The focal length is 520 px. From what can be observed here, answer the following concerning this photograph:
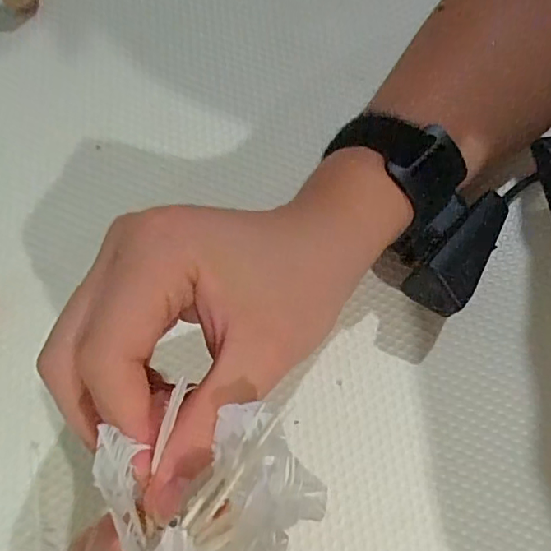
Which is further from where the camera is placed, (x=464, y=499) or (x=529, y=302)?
(x=529, y=302)

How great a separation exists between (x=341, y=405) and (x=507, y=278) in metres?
0.124

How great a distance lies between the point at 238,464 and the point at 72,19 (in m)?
0.325

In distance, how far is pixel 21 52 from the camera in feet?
1.153

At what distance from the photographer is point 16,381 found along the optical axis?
11.49 inches

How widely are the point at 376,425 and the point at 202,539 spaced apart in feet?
0.392

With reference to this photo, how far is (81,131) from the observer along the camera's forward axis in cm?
33.6

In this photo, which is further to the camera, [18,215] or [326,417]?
[18,215]

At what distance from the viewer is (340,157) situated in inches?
9.64

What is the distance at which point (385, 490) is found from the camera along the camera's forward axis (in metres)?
0.267

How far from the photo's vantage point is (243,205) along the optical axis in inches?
12.66

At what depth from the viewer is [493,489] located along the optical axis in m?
0.265

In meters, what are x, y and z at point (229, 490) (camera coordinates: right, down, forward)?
(-0.015, 0.074, 0.182)

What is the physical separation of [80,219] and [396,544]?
253mm

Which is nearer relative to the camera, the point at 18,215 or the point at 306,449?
the point at 306,449

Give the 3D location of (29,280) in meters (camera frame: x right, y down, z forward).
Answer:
(-0.140, 0.003, 0.307)

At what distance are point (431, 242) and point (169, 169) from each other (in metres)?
0.168

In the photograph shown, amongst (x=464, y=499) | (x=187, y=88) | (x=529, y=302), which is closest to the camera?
(x=464, y=499)

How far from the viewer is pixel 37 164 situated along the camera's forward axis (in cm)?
33.3

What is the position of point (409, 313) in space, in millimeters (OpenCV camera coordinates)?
(78, 22, 295)

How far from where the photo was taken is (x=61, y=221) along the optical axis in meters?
0.319

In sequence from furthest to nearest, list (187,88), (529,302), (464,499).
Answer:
(187,88) → (529,302) → (464,499)

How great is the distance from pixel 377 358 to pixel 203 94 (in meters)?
0.204
